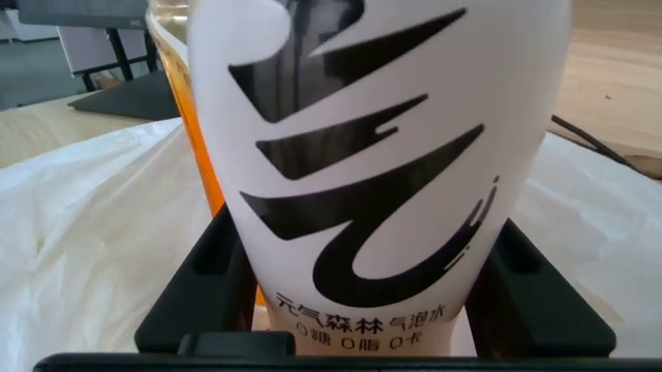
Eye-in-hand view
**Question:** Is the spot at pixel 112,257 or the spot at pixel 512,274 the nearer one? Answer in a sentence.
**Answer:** The spot at pixel 512,274 is nearer the lens.

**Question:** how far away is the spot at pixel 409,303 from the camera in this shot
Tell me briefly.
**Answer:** 75 millimetres or so.

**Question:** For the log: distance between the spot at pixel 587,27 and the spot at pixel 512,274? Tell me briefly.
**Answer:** About 324 millimetres, straight-line.

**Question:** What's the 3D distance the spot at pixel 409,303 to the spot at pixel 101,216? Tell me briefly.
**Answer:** 175 millimetres or so.

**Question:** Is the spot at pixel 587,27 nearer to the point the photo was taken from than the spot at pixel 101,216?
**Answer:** nope

